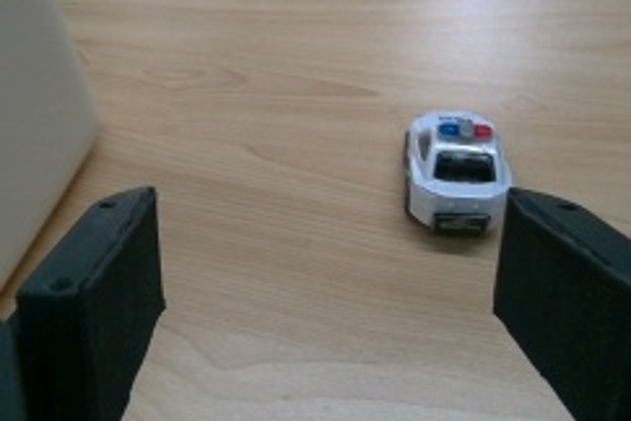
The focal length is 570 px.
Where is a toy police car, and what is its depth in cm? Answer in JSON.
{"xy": [453, 162], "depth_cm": 22.5}
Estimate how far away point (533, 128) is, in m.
0.28
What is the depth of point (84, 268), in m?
0.07
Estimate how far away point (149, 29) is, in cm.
35.3
